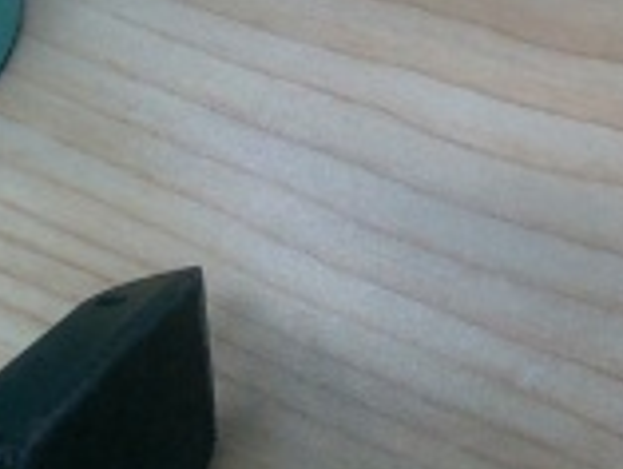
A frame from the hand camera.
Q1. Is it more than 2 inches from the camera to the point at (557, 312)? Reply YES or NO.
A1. YES

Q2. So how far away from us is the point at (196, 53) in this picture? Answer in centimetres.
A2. 13.8 centimetres

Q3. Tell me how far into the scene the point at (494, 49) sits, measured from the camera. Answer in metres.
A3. 0.129 metres

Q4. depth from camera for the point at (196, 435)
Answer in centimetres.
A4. 9.1 centimetres

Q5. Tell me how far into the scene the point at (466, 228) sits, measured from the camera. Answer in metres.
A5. 0.115 metres

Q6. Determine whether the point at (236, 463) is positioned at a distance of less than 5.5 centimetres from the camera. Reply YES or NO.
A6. NO

